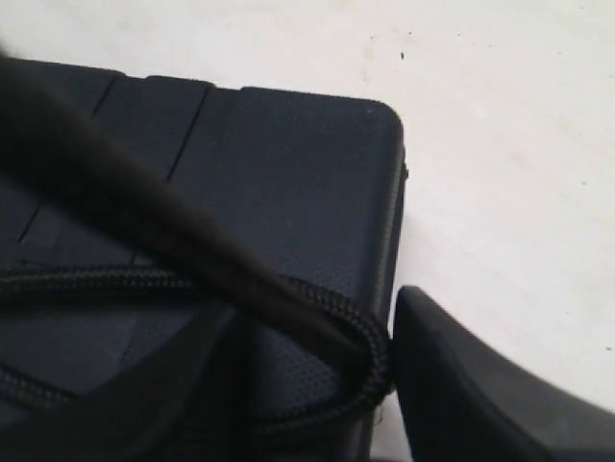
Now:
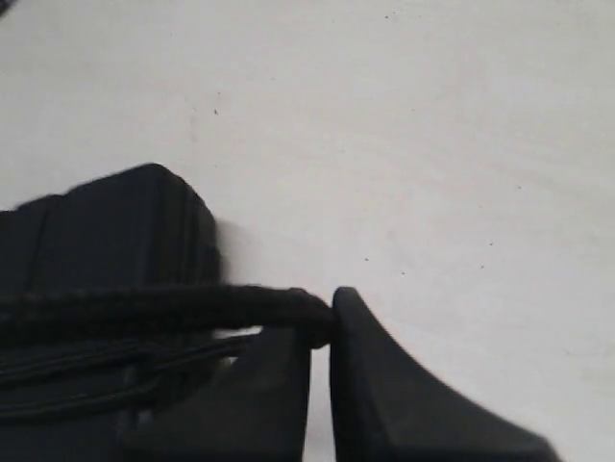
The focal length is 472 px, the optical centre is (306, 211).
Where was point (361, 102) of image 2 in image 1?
out of view
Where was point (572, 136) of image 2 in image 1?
out of view
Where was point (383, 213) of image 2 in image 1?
out of view
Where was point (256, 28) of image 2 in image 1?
out of view
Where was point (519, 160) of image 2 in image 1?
out of view
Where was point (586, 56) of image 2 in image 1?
out of view
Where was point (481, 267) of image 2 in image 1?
out of view
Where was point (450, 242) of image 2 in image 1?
out of view
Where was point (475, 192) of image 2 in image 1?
out of view
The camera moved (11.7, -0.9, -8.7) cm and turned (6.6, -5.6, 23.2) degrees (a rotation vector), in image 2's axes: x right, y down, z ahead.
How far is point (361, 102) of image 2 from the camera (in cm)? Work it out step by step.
Match in image 1: out of view, so can't triangulate
Depth ≈ 31.3 cm
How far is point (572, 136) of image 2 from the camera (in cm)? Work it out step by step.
Match in image 1: out of view, so can't triangulate
Depth ≈ 24.5 cm
